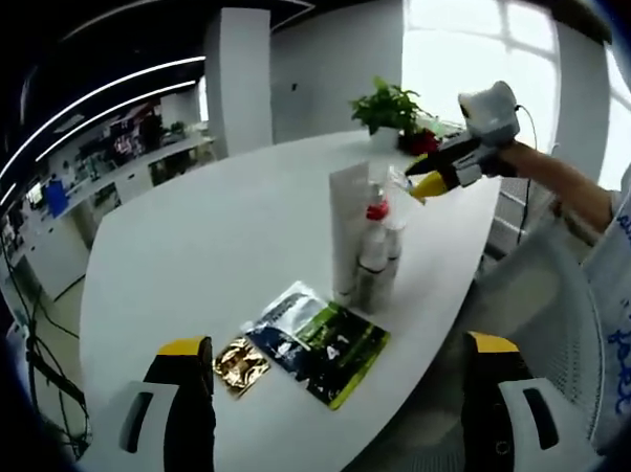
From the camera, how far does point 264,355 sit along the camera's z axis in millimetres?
232

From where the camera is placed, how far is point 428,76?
5.347 feet

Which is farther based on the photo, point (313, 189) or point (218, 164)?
point (218, 164)

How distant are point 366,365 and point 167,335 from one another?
278 mm

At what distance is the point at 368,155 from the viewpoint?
36.80 inches

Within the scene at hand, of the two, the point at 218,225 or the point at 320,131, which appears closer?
the point at 218,225

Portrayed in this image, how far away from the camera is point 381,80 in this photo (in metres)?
0.895

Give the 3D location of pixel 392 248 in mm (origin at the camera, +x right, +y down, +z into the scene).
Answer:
(85, 14, 237)

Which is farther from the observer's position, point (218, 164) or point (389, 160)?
point (218, 164)

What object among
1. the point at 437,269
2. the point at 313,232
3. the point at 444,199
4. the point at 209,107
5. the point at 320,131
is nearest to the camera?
the point at 437,269

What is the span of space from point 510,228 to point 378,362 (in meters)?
0.978

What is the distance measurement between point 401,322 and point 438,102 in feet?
7.783

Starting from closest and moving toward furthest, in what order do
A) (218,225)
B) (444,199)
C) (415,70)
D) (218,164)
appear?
(218,225) < (444,199) < (218,164) < (415,70)

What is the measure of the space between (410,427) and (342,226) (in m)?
0.224

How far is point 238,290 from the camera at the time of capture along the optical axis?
1.058 feet

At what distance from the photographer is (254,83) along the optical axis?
7.306ft

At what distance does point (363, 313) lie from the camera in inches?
10.84

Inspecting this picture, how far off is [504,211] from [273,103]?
134.89 inches

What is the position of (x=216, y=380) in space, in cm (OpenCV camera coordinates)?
(-12.0, 16.7, 20.2)

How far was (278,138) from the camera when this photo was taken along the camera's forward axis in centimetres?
340.8

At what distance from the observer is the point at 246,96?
2272 mm

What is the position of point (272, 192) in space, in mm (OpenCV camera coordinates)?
(-126, -127, 627)

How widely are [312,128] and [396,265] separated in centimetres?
311.0
